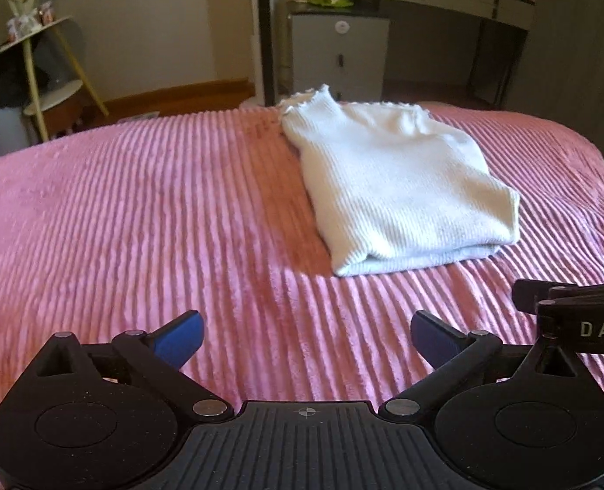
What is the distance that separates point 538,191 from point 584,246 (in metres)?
0.104

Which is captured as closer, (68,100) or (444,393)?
(444,393)

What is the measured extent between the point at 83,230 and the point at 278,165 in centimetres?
25.4

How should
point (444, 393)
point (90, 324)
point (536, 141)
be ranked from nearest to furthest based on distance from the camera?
point (444, 393)
point (90, 324)
point (536, 141)

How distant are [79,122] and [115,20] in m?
0.666

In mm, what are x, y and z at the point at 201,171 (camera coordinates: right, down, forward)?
(-126, -91, 388)

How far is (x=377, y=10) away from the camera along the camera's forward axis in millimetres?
1088

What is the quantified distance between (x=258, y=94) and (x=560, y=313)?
1.606 meters

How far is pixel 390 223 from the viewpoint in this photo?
283 mm

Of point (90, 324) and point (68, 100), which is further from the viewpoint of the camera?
point (68, 100)

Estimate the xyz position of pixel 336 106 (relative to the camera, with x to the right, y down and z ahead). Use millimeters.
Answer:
(48, -194, 425)

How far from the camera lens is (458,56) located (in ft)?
5.030

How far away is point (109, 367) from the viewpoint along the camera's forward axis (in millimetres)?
82

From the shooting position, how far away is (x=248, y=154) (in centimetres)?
41.0

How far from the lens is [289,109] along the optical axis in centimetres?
41.0

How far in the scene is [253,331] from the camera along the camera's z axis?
25.7 cm

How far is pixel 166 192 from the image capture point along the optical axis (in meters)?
0.359

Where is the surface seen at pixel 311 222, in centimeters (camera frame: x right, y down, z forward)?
(1.0, -2.3, 33.3)

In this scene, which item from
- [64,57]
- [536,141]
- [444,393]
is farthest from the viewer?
[64,57]

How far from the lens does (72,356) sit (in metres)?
0.071

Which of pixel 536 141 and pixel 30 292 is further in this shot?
pixel 536 141

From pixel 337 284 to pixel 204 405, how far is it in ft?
0.750

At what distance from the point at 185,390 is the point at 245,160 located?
0.364m
